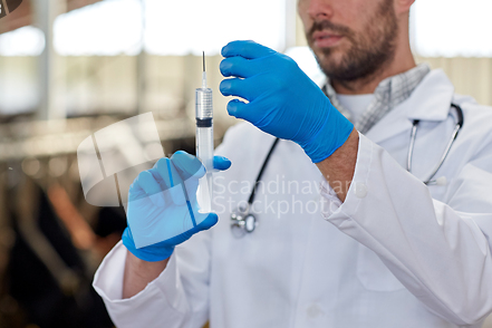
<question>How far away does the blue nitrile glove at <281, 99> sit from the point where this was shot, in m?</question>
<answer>0.796 m</answer>
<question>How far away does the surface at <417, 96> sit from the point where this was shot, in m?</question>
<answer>1.055 m</answer>
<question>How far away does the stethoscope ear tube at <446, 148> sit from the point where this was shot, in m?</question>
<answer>0.964 m</answer>
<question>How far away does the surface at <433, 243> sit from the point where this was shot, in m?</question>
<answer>0.821 m</answer>
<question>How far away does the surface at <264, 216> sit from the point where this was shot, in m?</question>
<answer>1.050 m</answer>
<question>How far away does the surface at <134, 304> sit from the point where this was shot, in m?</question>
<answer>1.005 m</answer>
